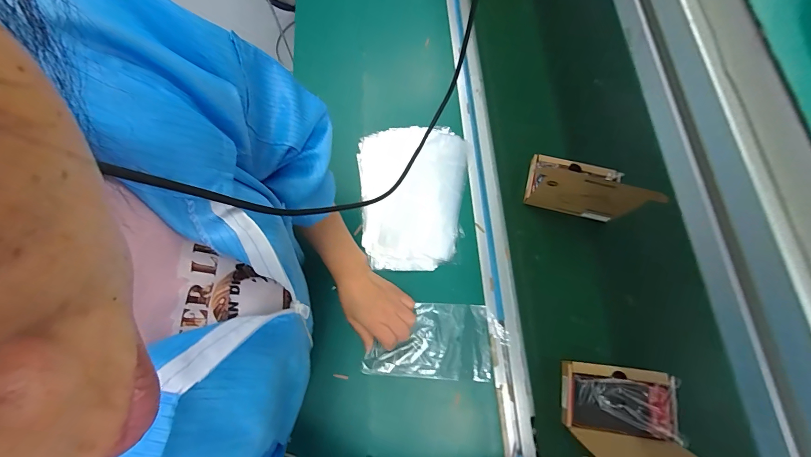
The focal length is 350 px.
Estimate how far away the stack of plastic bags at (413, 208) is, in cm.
56.0
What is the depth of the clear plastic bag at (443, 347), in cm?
50.2
